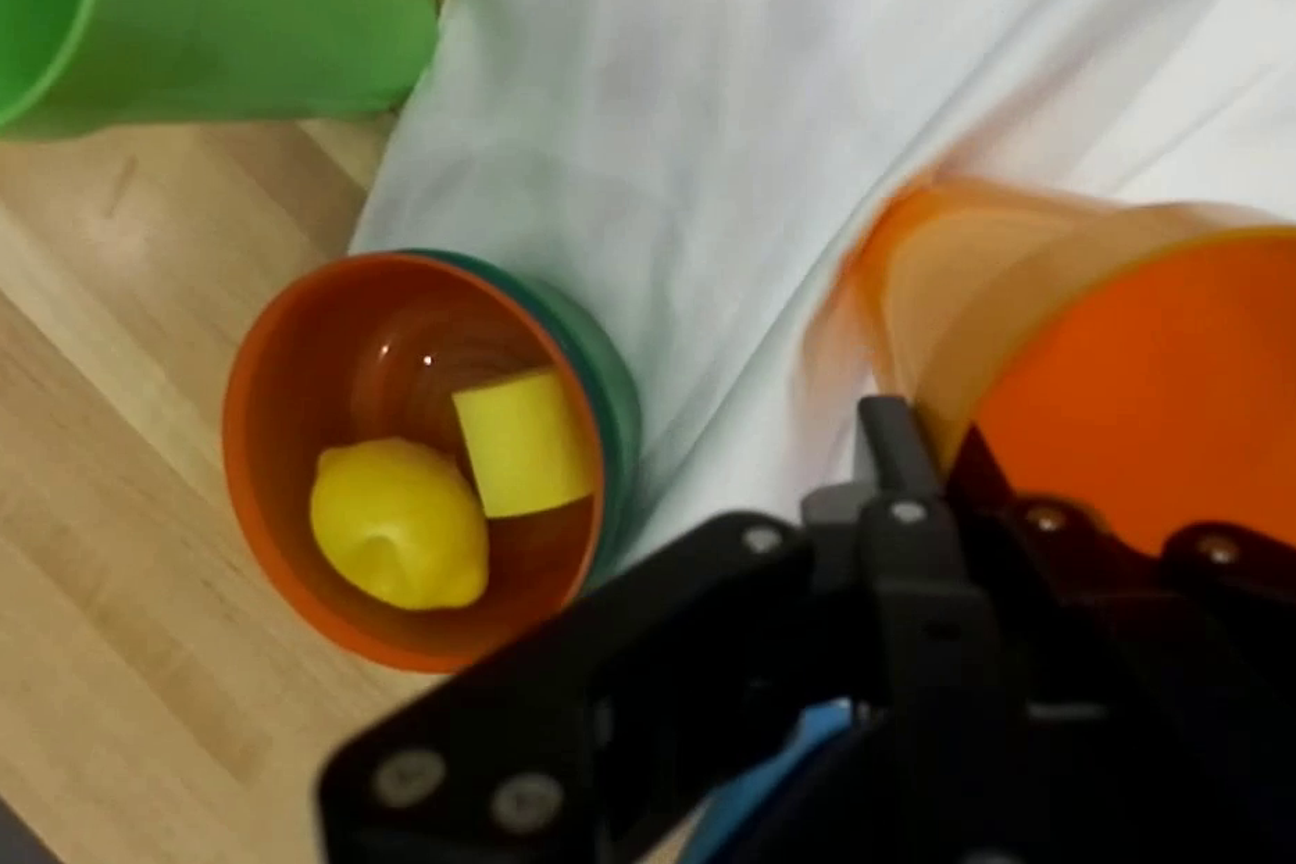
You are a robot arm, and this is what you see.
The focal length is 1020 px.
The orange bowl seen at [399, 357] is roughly 11.9 cm across.
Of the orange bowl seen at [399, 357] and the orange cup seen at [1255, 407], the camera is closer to the orange cup.
